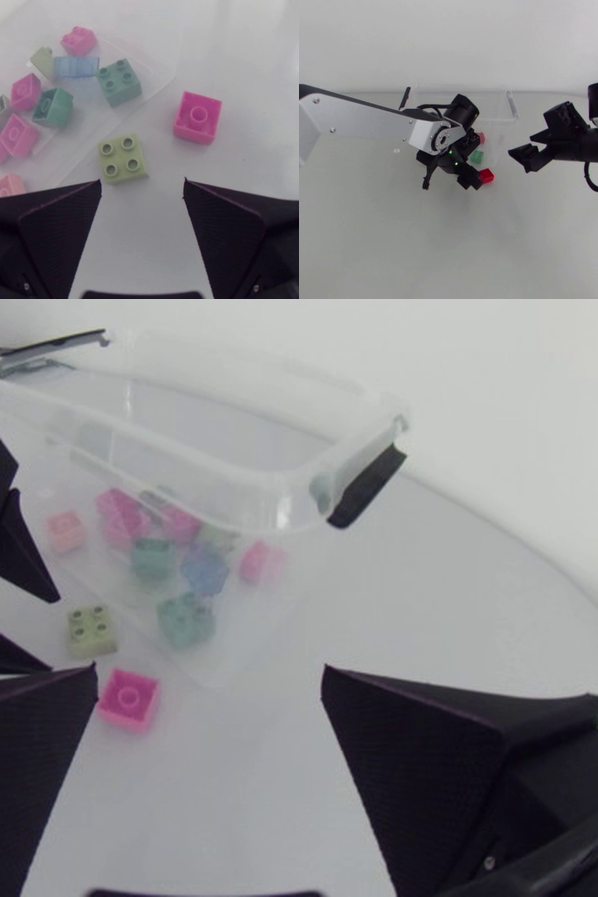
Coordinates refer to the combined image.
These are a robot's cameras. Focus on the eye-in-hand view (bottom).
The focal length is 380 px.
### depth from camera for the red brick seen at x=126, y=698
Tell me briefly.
Somewhere near 21.1 cm.

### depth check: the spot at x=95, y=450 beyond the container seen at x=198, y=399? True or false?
False

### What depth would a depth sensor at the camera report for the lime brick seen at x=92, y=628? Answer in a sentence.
The lime brick seen at x=92, y=628 sits about 23.3 cm away.

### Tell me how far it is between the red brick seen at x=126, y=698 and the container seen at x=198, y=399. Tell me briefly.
Somewhere around 24.7 cm.

